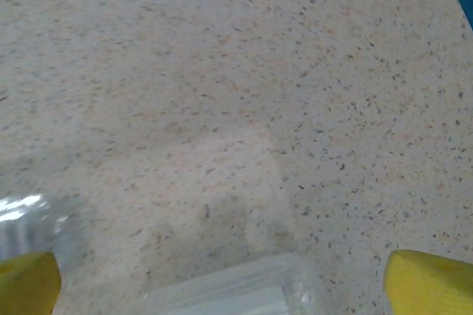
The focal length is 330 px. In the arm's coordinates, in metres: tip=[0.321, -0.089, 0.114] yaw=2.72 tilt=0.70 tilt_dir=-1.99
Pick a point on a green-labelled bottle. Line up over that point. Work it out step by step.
Green-labelled bottle: pixel (232, 307)
Spot straight below the gripper: (221, 247)
Gap right in the picture ≈ 0.005 m
Gap up in the picture ≈ -0.023 m
Picture right, in the arm's axes = (cos(yaw), sin(yaw)) = (cos(2.72), sin(2.72)) = (-0.912, 0.409)
Picture up, in the arm's axes = (-sin(yaw), cos(yaw)) = (-0.409, -0.912)
Move = gap right × picture right + gap up × picture up = 0.005 × (-0.912, 0.409) + (-0.023) × (-0.409, -0.912) = (0.005, 0.023) m
Goal = tip + move = (0.321, -0.089) + (0.005, 0.023) = (0.326, -0.066) m
Distance to move = √(0.005² + 0.023²) = 0.024 m
Lined up before moving (within 0.02 m)? 0.024 ≥ 0.02, so no
